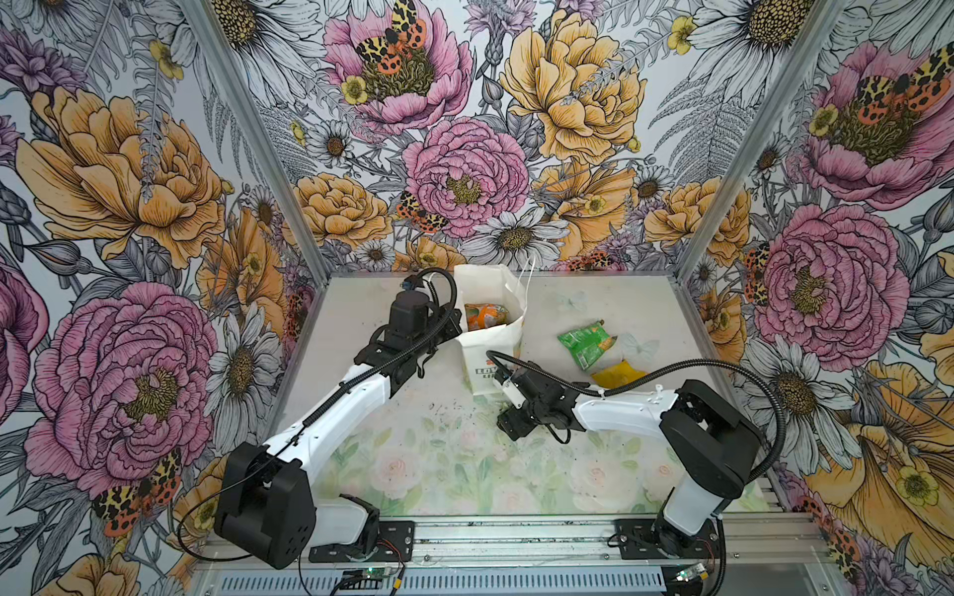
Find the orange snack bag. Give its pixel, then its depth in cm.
(478, 316), 96.2 cm
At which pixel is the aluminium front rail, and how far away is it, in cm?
(441, 542), 76.9 cm
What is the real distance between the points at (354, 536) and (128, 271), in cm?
55.6
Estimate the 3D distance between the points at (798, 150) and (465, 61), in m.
0.74
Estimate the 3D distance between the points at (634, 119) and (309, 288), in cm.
104.0
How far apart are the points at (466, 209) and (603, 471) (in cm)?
76.5
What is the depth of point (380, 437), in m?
0.89
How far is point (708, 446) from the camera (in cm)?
46.8
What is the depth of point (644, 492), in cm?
82.1
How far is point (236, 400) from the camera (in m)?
0.85
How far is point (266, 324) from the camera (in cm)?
96.8
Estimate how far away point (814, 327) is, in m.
0.78
